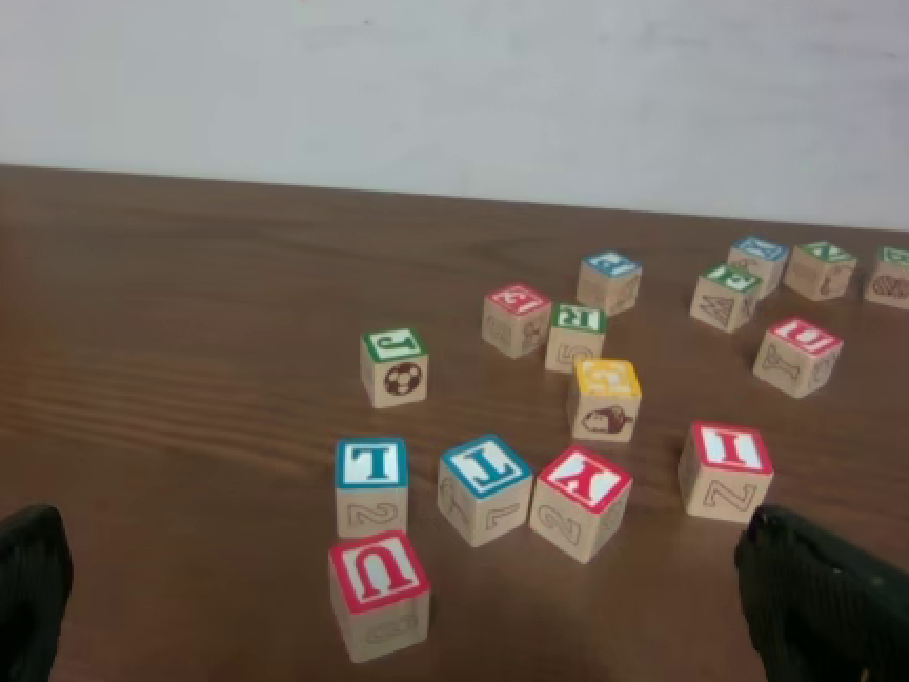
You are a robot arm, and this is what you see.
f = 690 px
How far should you strafe to line up with the block at (583, 489) in millimetres? Digits only. Positive means right.
Answer:
+77
Is the fingertip distance to the cube at (485, 483) shorter than 100 mm?
Answer:
no
Along the approach direction, how far must the gripper still advance to reach the block at (583, 489) in millimetres? Digits only.
Answer:
150
